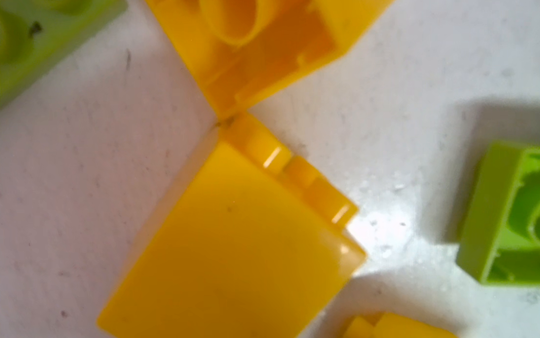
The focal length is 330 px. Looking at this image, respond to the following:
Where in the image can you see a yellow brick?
(228,265)

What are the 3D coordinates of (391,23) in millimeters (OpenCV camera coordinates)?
(26, -30, 80)

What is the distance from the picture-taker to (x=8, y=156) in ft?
0.234

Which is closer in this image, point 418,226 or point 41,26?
point 41,26

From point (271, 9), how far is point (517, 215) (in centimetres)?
7.5

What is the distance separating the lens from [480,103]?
8.9 cm

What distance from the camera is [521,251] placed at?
0.094 metres

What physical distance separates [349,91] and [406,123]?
1.7 centimetres

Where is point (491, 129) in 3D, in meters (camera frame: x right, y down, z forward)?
(0.054, -0.009, 0.091)

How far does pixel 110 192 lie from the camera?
0.078 metres

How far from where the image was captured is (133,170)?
7.8 cm

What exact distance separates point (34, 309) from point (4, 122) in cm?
5.0

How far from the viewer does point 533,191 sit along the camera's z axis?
86 mm

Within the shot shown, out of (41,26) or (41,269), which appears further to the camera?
(41,269)

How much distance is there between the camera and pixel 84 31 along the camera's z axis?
6.3cm

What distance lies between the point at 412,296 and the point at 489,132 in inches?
1.81

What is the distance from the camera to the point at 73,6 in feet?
0.189
